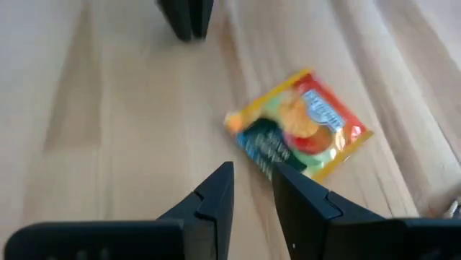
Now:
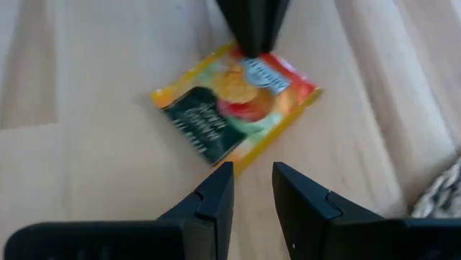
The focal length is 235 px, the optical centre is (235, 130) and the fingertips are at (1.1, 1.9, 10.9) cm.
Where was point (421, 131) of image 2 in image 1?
[431, 157]
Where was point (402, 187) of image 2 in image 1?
[419, 210]
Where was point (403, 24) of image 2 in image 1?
[406, 63]
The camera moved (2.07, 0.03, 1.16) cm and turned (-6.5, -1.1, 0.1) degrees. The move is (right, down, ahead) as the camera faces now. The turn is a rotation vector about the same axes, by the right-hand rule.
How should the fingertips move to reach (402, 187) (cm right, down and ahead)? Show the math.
Same point in image 1: (419, 210)
Lens distortion: small
Without the rotation = (419, 210) rotated by (6.5, 1.1, -0.1) degrees = (421, 182)
Parallax in x = 421 - 402 = 19 px
Pixels from centre = 421 - 235 = 186 px
Depth = (focal length · move right - pixels from centre · move ahead) / parallax = (235 · 2.07 - 186 · 1.16) / 19 = (486.45 - 215.76) / 19 = 270.69 / 19 = 14.2 cm
Right of the camera = (x - centre x) · depth / focal length = (402 - 235) · 14.2 / 235 = 10.1 cm
Down from the camera = (y - centre y) · depth / focal length = (187 - 130) · 14.2 / 235 = 3.4 cm
Offset = (right, down, depth) - fingertips = (10.1, 3.4, 14.2) - (1.1, 1.9, 10.9) = (9.0, 1.5, 3.3) cm
Would the fingertips close on that exact spot? no
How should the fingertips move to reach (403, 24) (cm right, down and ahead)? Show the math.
Same point in image 1: (406, 63)
Lens distortion: small
Without the rotation = (406, 63) rotated by (6.5, 1.1, -0.1) degrees = (420, 32)
Parallax in x = 420 - 403 = 17 px
Pixels from centre = 420 - 235 = 185 px
Depth = (focal length · move right - pixels from centre · move ahead) / parallax = (235 · 2.07 - 185 · 1.16) / 17 = (486.45 - 214.6) / 17 = 271.85 / 17 = 16.0 cm
Right of the camera ≈ 11.6 cm
Down from the camera ≈ -7.3 cm
Offset = (right, down, depth) - fingertips = (11.6, -7.3, 16.0) - (1.1, 1.9, 10.9) = (10.5, -9.2, 5.1) cm
Would the fingertips close on that exact spot? no
